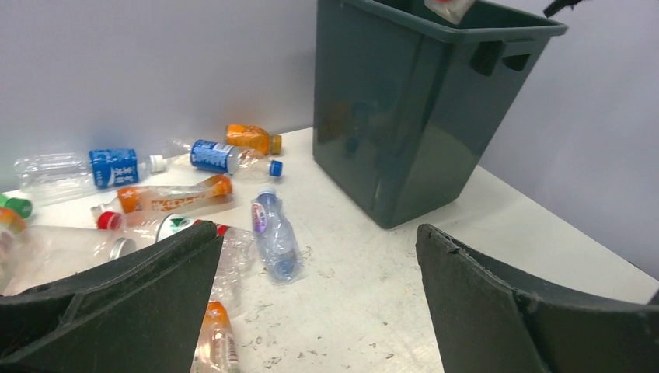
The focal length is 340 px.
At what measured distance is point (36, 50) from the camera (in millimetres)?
477

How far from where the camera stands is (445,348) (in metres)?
0.111

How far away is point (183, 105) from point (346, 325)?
19.47 inches

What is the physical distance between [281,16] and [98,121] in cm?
38.2

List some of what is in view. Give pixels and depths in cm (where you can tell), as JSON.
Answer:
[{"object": "crushed clear bottle", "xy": [274, 237]}, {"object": "bin", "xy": [389, 116], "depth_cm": 48.0}, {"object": "clear orange-capped bottle", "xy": [213, 338]}]

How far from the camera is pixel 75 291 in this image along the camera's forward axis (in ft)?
0.237

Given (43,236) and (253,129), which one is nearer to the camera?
(43,236)

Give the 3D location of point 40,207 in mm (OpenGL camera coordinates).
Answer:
(-467, -28, -539)

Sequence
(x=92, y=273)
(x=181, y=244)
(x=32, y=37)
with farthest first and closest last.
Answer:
(x=32, y=37) → (x=181, y=244) → (x=92, y=273)

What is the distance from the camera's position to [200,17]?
56.7cm

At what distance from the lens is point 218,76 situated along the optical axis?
2.117ft

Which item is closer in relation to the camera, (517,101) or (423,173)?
(423,173)

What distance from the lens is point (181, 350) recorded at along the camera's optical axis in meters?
0.111

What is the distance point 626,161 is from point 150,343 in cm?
81.1

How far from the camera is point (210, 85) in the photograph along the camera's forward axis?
2.121 feet

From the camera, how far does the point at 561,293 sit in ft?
0.243

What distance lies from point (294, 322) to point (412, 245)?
24.4 cm

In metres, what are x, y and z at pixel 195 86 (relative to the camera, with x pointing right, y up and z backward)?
(-0.249, 0.196, -0.630)
